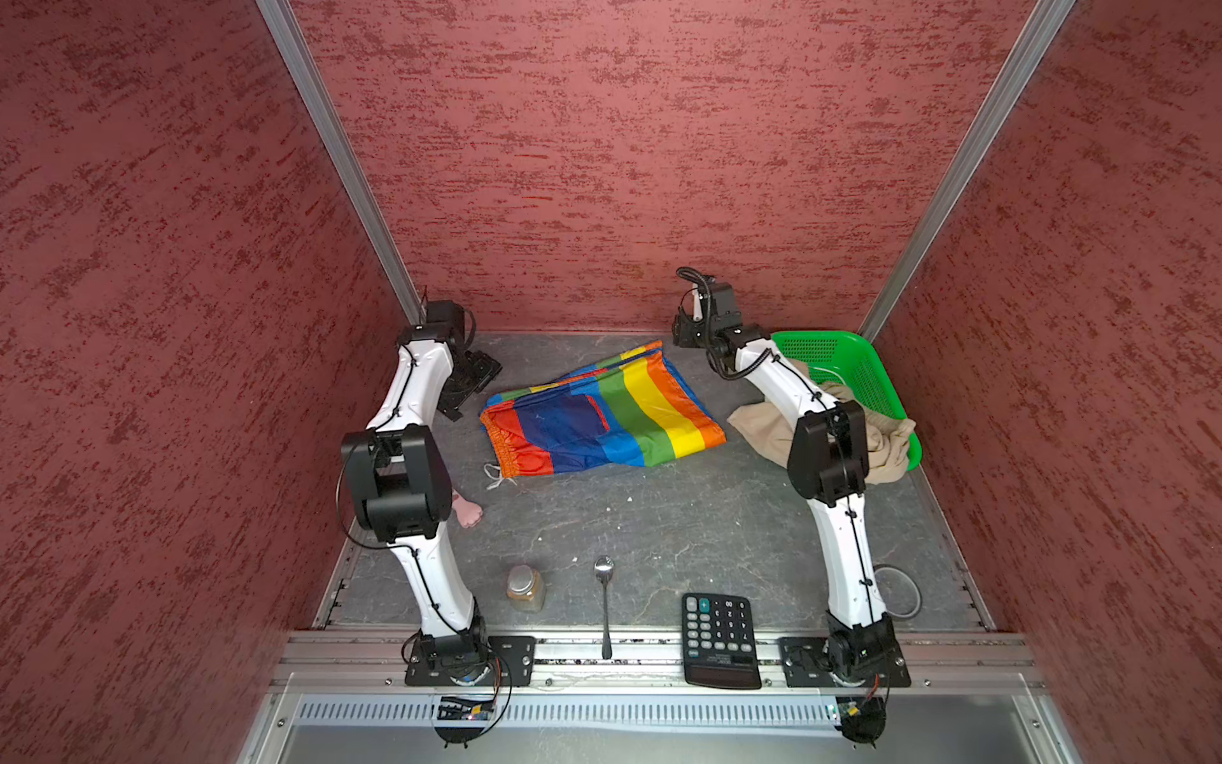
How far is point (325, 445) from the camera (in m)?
0.857
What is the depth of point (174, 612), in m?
0.572
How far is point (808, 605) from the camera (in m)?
0.817
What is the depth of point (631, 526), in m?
0.906
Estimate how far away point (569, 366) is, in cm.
117.8
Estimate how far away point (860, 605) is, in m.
0.648
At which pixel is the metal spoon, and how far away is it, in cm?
(605, 567), 84.4 cm
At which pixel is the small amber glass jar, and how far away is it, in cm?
(526, 588), 72.3 cm
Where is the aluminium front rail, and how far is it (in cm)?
(333, 663), 76.2 cm
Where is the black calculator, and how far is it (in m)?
(720, 642), 0.755 m
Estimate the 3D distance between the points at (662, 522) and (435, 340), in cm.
54.5
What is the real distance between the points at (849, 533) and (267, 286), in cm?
94.5
